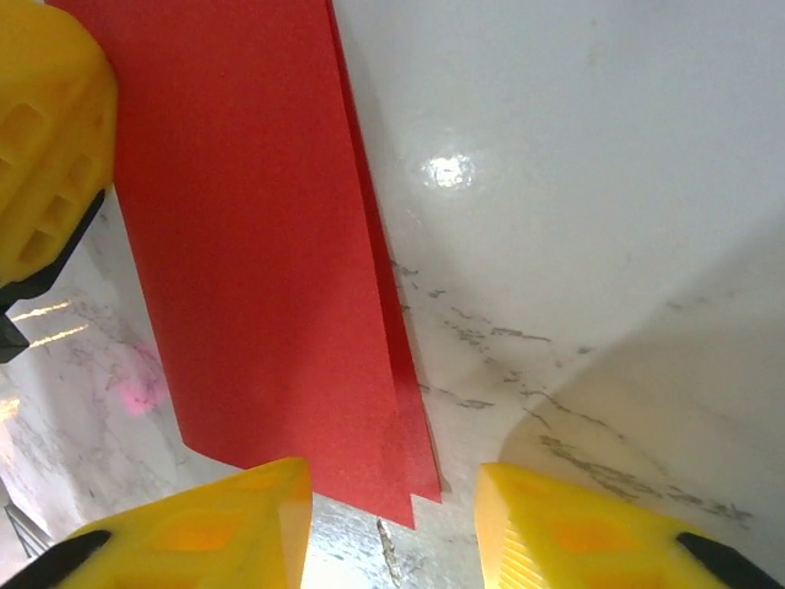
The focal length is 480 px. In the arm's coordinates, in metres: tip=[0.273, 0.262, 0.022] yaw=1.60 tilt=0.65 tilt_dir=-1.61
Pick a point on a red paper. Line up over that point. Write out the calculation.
Red paper: pixel (243, 178)
Spot straight below the gripper: (426, 455)
Gap right in the picture ≈ -0.048 m
Gap up in the picture ≈ 0.052 m
Picture right, in the arm's axes = (cos(yaw), sin(yaw)) = (cos(1.60), sin(1.60)) = (-0.029, 1.000)
Picture up, in the arm's axes = (-sin(yaw), cos(yaw)) = (-1.000, -0.029)
Move = gap right × picture right + gap up × picture up = -0.048 × (-0.029, 1.000) + 0.052 × (-1.000, -0.029) = (-0.051, -0.050) m
New position = tip + move = (0.273, 0.262) + (-0.051, -0.050) = (0.222, 0.212) m
Length of the move = √((-0.051)² + (-0.050)²) = 0.071 m
Lined up before the move (within 0.02 m)? 0.071 ≥ 0.02, so no
